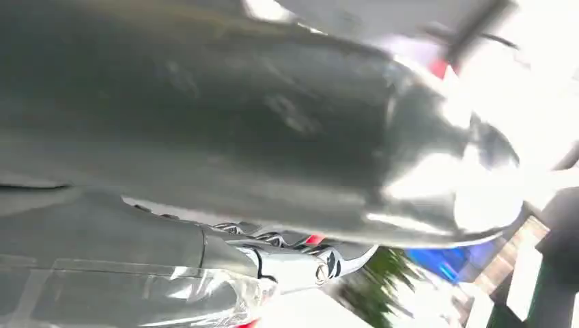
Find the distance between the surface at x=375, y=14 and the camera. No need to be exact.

106 centimetres

